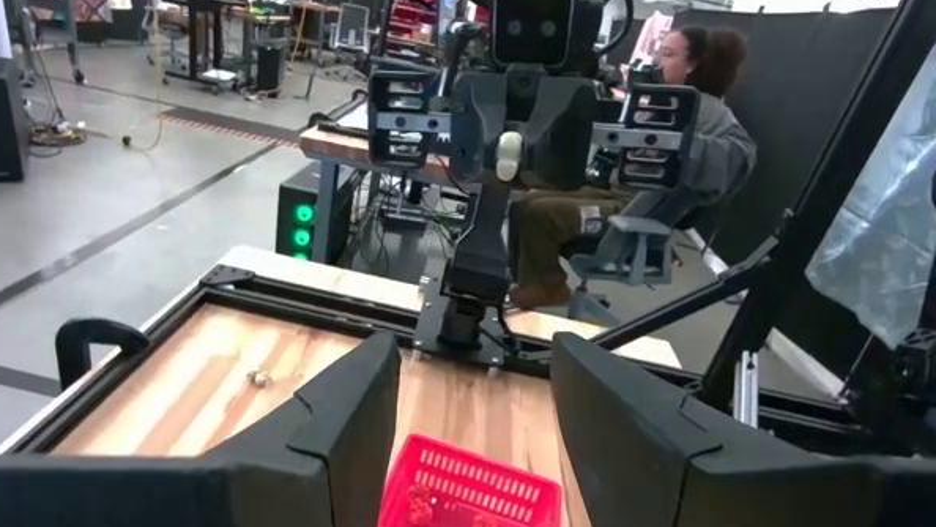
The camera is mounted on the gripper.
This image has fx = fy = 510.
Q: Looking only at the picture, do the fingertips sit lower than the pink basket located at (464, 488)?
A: No.
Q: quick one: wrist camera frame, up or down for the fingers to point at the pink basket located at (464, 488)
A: Down.
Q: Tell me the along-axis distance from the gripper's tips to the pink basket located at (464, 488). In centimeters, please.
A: 29.8 cm.
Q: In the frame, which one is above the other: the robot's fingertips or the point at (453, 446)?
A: The robot's fingertips.
